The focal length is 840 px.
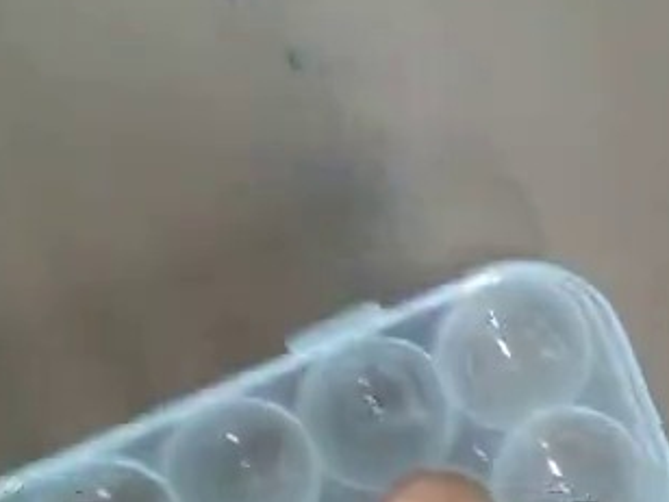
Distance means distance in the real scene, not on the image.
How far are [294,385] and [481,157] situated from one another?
0.099 metres

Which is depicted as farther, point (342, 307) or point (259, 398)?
point (342, 307)

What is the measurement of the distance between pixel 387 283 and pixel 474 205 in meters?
0.040

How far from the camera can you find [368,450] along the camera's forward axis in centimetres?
27.8

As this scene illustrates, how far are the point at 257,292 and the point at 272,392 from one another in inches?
1.53

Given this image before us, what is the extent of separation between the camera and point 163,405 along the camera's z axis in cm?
29.7

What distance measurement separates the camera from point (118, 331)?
0.294 meters

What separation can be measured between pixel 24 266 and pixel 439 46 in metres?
0.158

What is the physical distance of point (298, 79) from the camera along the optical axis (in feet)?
0.927

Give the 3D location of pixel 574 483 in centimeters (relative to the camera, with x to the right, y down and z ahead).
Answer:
(8.2, 8.0, 28.2)

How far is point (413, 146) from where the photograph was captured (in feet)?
0.933

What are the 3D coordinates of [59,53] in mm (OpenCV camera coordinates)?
(-90, -65, 283)

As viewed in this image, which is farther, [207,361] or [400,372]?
[207,361]

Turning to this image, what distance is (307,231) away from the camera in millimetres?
289

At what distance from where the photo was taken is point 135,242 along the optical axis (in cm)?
29.0

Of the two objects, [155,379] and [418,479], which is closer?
[418,479]

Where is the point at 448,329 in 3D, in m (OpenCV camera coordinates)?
(0.037, 0.025, 0.268)

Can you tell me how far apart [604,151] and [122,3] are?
168 mm

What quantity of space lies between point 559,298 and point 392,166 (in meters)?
0.072

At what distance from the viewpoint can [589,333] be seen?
0.262 metres

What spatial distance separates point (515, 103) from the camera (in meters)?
0.282
